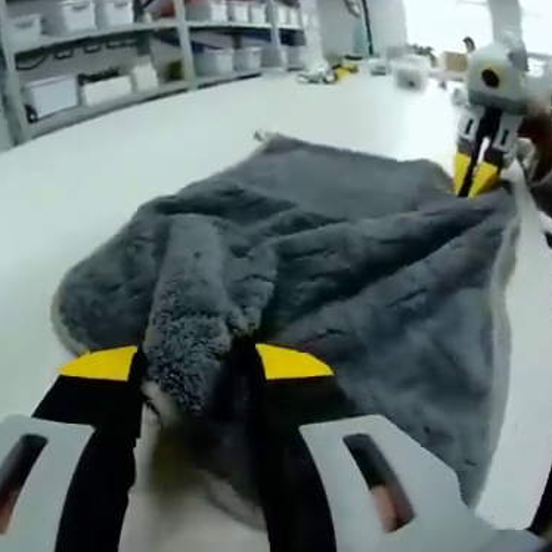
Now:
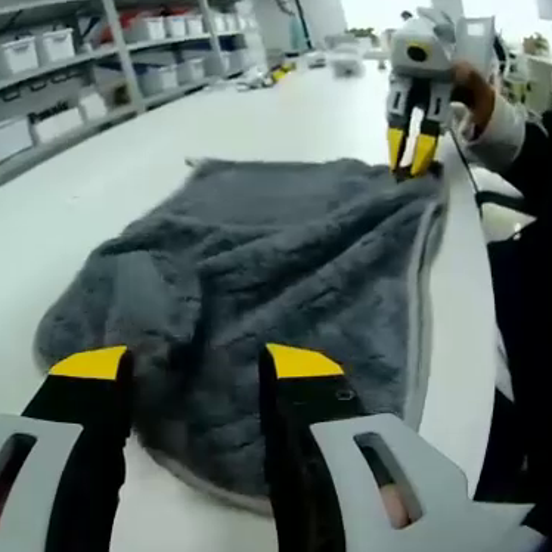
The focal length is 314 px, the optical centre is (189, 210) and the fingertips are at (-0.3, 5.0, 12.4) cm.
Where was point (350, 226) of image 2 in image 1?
[438, 227]
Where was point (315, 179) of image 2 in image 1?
[392, 175]
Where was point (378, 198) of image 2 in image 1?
[463, 205]
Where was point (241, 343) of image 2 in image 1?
[323, 339]
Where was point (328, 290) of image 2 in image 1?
[420, 291]
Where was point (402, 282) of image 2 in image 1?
[487, 297]
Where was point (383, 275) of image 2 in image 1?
[471, 285]
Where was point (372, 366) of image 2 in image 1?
[467, 383]
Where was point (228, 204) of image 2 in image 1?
[300, 184]
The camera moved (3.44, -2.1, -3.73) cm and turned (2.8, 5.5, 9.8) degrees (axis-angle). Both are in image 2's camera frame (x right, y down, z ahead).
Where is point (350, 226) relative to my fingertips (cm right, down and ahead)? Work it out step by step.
Same point in image 1: (438, 227)
Lens distortion: too large to triangulate
Depth by eye ≈ 22.8 cm
Right of the camera ≈ 12.9 cm
Down from the camera ≈ 1.3 cm
From the fingertips = (right, down, depth) - fingertips = (12.9, 1.3, 22.8) - (-0.3, 5.0, 12.4) = (13.2, -3.7, 10.4) cm
Between the fingers? no
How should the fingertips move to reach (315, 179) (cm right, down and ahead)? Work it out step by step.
Same point in image 1: (392, 175)
Lens distortion: too large to triangulate
Depth by eye ≈ 33.3 cm
Right of the camera ≈ 14.1 cm
Down from the camera ≈ -3.5 cm
From the fingertips = (right, down, depth) - fingertips = (14.1, -3.5, 33.3) - (-0.3, 5.0, 12.4) = (14.4, -8.5, 20.9) cm
Between the fingers? no
